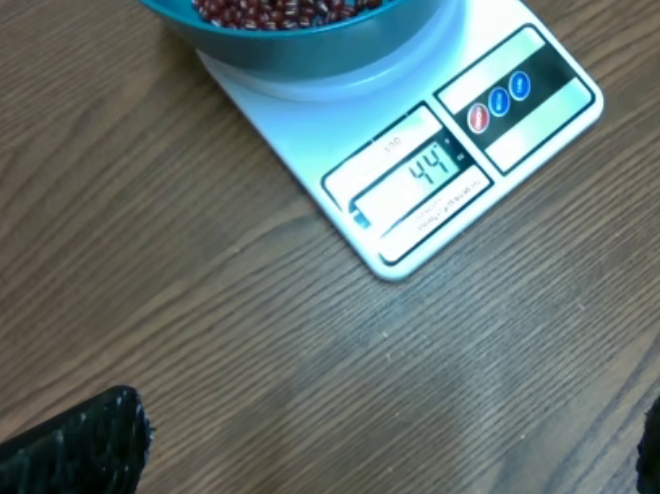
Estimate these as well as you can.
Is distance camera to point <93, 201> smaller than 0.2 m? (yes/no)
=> No
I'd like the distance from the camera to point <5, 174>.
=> Roughly 0.308 m
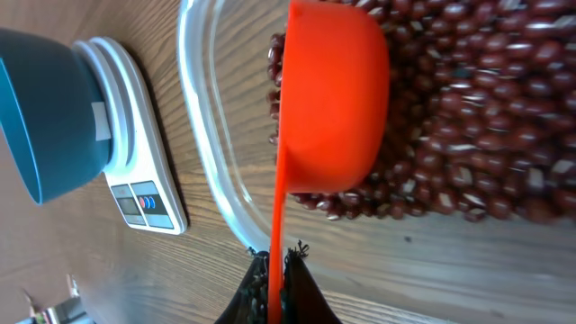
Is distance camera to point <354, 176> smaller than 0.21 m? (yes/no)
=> Yes
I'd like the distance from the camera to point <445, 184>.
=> Roughly 0.096 m
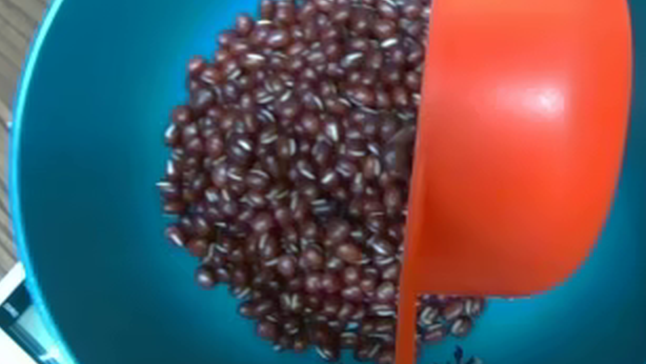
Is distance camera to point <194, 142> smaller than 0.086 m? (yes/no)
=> No
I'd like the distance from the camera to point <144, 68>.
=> Roughly 0.204 m
